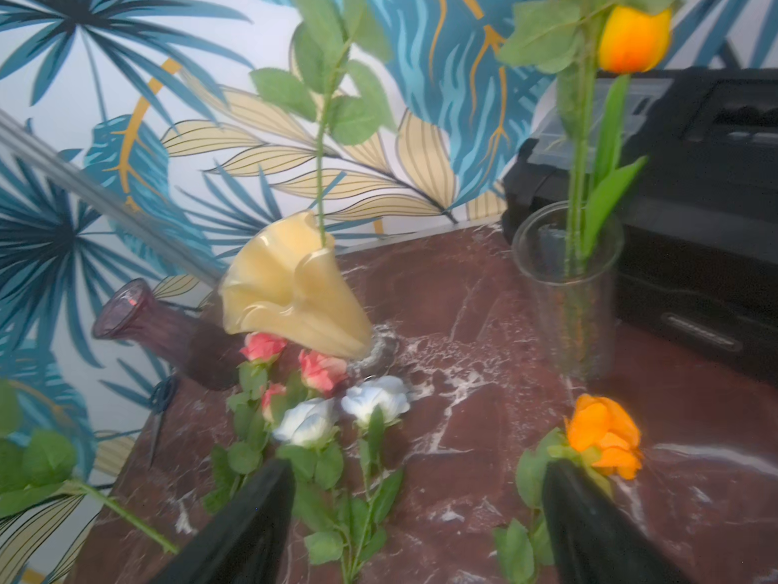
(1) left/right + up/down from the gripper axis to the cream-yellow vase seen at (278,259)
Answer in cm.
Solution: Go 17.6 centimetres left and 7.8 centimetres down.
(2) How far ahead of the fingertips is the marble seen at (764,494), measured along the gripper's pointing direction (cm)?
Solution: Estimated 12.1 centimetres.
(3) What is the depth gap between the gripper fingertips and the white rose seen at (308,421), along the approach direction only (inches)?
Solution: The white rose seen at (308,421): 10.3 inches.
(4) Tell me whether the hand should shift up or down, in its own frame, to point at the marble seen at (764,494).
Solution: Shift down.
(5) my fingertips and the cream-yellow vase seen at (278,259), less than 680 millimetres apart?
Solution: yep
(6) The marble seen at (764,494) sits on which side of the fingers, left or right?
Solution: Right, as far as I can tell.
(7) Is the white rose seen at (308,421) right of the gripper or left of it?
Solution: Looks like left.
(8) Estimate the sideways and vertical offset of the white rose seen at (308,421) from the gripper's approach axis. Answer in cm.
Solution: Shift 14.4 centimetres left and 26.7 centimetres down.
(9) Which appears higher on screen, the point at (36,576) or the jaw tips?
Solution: The jaw tips are higher in the 2D image.
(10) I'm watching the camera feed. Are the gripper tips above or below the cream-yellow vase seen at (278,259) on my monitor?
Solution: The gripper tips appear below the cream-yellow vase seen at (278,259) in the camera image.
